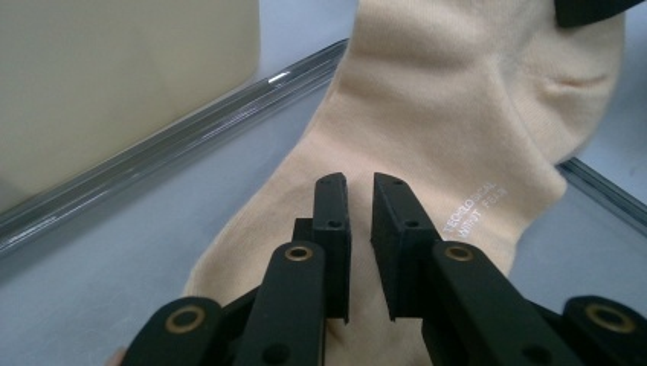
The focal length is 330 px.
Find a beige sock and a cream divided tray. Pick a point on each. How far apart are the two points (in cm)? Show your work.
Beige sock: at (464, 102), depth ≈ 11.4 cm
Cream divided tray: at (115, 64), depth ≈ 10.4 cm
Gap in the image plane ≈ 11.5 cm
Depth gap = 11.4 - 10.4 = 1.0 cm
Distance = sqrt(gap in the image plane^2 + depth gap^2) = sqrt(11.5^2 + 1.0^2) = 11.5 cm
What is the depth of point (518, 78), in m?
0.116
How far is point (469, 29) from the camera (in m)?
0.106
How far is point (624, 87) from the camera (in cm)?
17.0
